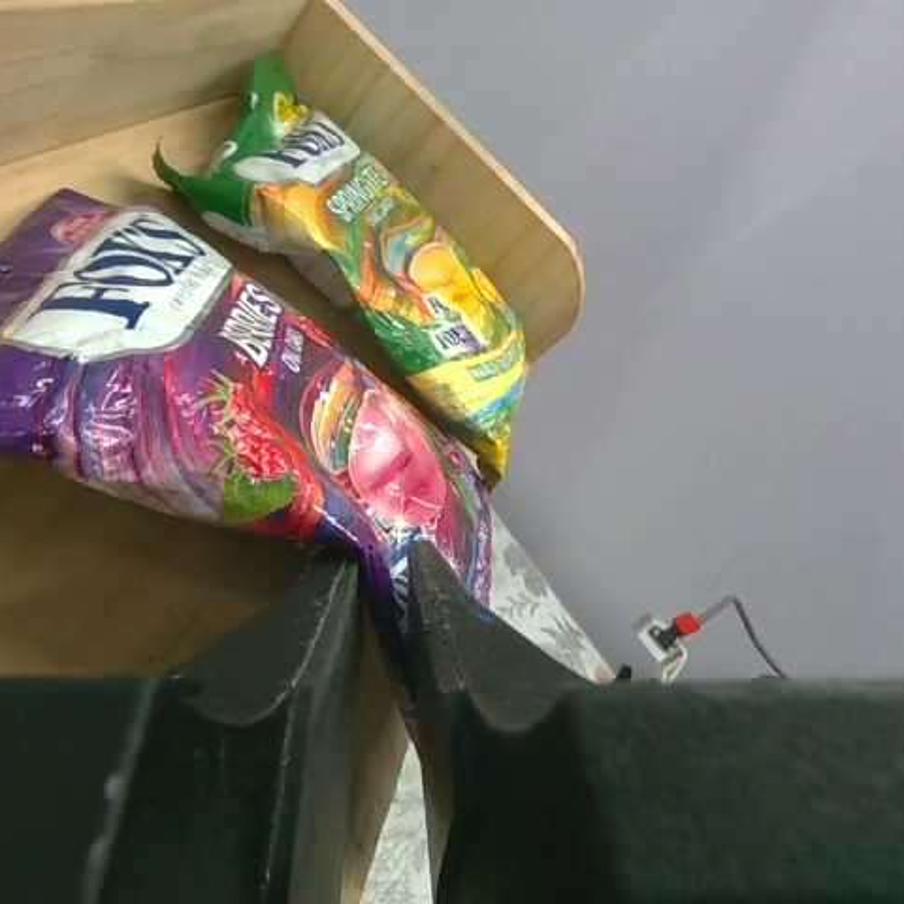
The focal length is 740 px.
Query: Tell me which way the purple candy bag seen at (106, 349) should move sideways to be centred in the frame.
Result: right
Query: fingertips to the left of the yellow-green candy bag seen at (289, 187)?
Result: no
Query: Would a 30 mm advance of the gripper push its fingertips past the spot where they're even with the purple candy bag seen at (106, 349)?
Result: yes
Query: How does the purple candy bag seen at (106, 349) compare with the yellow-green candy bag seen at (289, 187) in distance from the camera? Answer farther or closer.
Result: closer
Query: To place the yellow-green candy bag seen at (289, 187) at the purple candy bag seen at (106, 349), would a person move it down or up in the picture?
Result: down
